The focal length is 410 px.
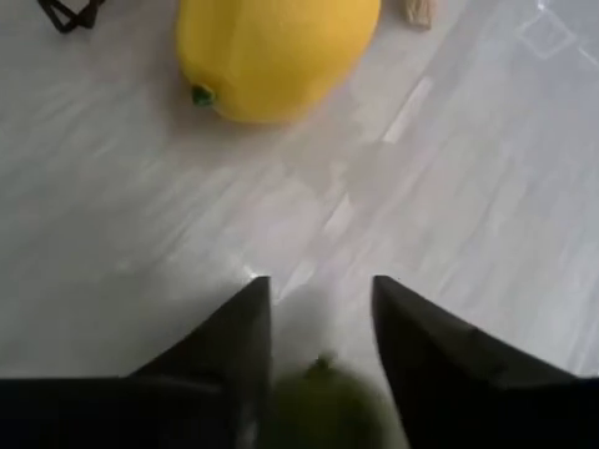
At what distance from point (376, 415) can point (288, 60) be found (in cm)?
11.3

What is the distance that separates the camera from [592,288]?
0.592 feet

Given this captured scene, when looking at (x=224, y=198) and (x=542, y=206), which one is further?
(x=542, y=206)

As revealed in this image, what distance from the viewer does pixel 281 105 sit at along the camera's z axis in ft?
0.364

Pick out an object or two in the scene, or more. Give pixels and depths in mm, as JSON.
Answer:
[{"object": "lemon", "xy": [276, 54], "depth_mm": 101}]

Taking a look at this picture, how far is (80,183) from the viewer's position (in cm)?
11.3

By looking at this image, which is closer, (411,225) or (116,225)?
(116,225)

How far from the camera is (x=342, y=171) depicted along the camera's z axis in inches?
5.76

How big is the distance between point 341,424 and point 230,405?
0.238ft

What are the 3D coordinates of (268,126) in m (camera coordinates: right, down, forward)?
(-0.011, -0.034, 0.139)

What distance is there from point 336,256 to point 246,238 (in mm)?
32

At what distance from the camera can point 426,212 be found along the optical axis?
0.156 m

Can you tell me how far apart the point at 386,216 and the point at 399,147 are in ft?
0.094

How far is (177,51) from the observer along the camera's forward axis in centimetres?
10.6

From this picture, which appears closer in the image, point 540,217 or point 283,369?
point 283,369

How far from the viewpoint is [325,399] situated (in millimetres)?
128

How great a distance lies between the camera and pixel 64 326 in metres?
0.105

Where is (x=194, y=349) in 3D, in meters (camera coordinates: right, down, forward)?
(-0.018, 0.022, 0.069)
